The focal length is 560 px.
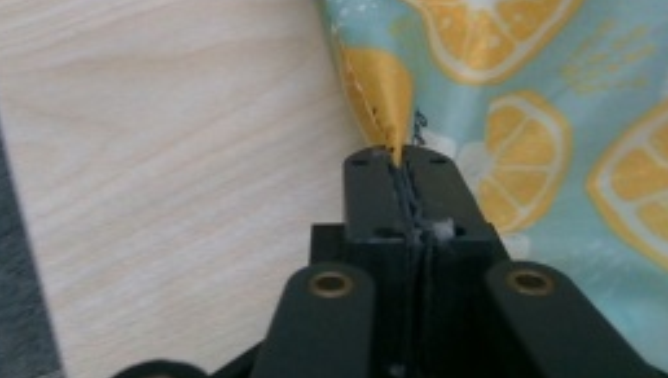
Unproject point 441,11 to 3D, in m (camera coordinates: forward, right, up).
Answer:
(0.129, 0.025, 0.042)

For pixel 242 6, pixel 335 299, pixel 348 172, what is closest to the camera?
pixel 335 299

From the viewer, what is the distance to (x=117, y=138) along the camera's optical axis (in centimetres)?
13.7

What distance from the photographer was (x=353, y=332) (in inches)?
2.45

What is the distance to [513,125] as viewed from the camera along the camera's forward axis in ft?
0.391

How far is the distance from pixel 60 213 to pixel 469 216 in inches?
3.82

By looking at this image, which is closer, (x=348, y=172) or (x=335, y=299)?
(x=335, y=299)

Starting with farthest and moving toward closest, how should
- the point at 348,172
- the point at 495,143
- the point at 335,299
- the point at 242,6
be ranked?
the point at 242,6, the point at 495,143, the point at 348,172, the point at 335,299

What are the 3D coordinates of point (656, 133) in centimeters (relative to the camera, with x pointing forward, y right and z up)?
(12.0, 7.0, 1.2)

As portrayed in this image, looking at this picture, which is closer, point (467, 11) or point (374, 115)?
point (374, 115)

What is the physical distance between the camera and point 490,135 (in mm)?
119

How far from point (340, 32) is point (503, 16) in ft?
0.131

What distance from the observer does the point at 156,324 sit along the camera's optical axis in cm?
12.6

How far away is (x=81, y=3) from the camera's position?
0.146 metres

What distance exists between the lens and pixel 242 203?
0.134 m

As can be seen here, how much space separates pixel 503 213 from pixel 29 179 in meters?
0.108

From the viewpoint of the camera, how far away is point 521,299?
67 mm

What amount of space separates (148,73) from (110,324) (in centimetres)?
6.1

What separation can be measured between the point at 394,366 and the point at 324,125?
71 millimetres

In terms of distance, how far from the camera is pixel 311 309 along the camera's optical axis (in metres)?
0.066

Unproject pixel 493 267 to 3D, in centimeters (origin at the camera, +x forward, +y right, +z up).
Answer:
(7.3, 2.1, -1.0)

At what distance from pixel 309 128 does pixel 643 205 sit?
77mm

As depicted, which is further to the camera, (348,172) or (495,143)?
(495,143)
